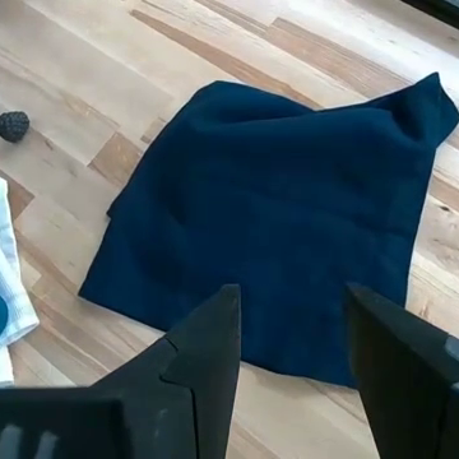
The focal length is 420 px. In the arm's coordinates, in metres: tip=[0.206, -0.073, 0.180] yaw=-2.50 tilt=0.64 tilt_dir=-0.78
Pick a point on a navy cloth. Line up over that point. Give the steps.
Navy cloth: at (268, 204)
Spot straight below the gripper: (303, 329)
Gap right in the image ≈ -0.023 m
Gap up in the image ≈ 0.090 m
Image right, in the arm's axes = (cos(yaw), sin(yaw)) = (cos(-2.50), sin(-2.50)) = (-0.801, -0.598)
Image up, in the arm's axes = (-sin(yaw), cos(yaw)) = (0.598, -0.801)
Move = gap right * image right + gap up * image up = -0.023 * (-0.801, -0.598) + 0.090 * (0.598, -0.801) = (0.072, -0.058) m
Goal = tip + move = (0.206, -0.073) + (0.072, -0.058) = (0.278, -0.131) m
Length of the move = sqrt(0.072^2 + (-0.058)^2) = 0.092 m
Lined up already (within 0.02 m)? 0.092 >= 0.02, so no
